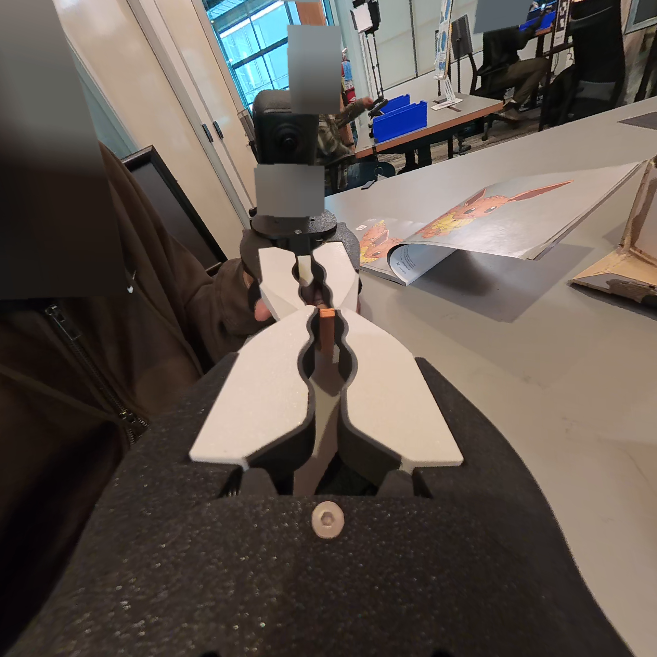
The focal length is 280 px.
how far is pixel x=397, y=324 from pixel x=359, y=143 in real life
Give it in centimeters.
198.5 cm

Less than 3.3 cm between the lens and pixel x=269, y=399?
no

Estimate depth: pixel x=359, y=143. Give it in centimeters.
182.7 cm

what depth is pixel x=46, y=312 at
Give it in centimeters.
23.1 cm

Say the depth of pixel x=482, y=648. Give it in centimeters.
3.8 cm

Estimate the camera's range to pixel x=633, y=222. Give it in centimeters.
23.3 cm

